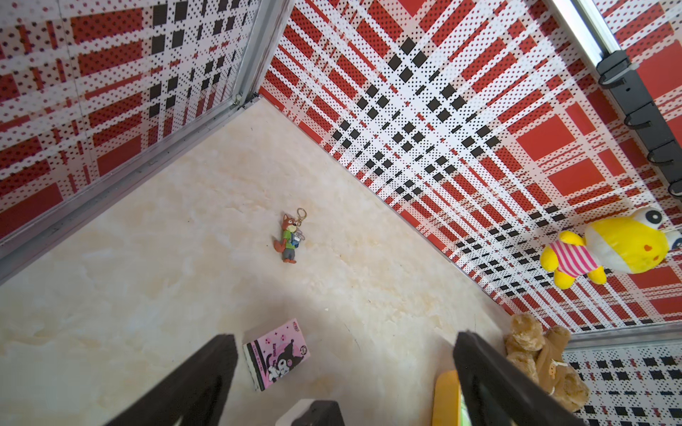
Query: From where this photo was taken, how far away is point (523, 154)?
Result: Point (523, 154) appears at a camera distance of 0.502 m.
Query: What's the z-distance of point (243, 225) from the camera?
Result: Looking through the camera, point (243, 225) is about 0.387 m away.
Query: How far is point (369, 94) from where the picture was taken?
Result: The range from the camera to point (369, 94) is 0.514 m.
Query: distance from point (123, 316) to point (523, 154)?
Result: The straight-line distance between point (123, 316) and point (523, 154) is 0.698 m.
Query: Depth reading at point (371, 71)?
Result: Point (371, 71) has a depth from the camera of 0.484 m.
